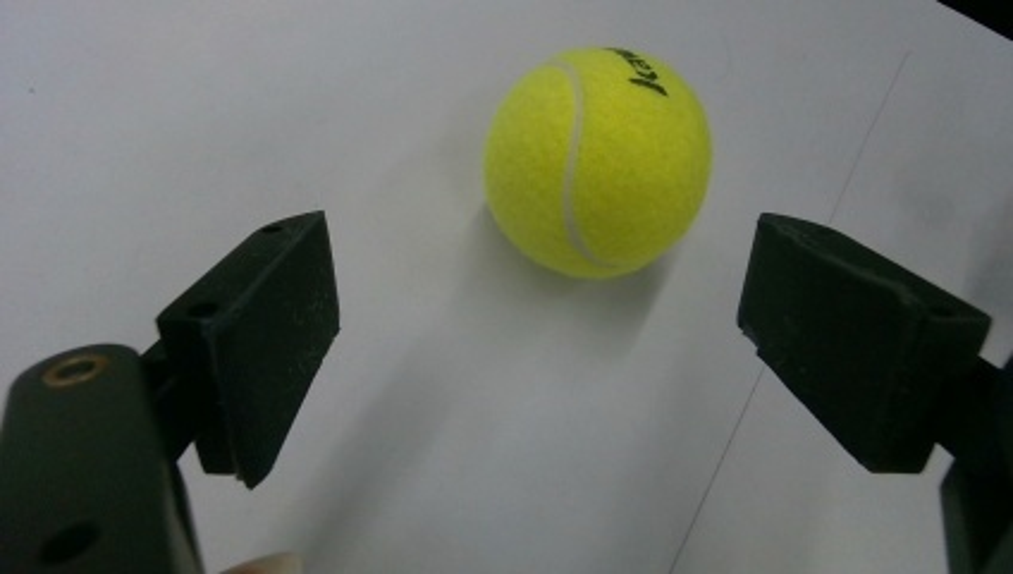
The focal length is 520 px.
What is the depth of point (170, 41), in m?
0.191
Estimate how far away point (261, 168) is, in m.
0.175
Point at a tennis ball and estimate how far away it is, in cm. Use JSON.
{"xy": [600, 137], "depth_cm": 12.6}
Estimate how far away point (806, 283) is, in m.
0.086
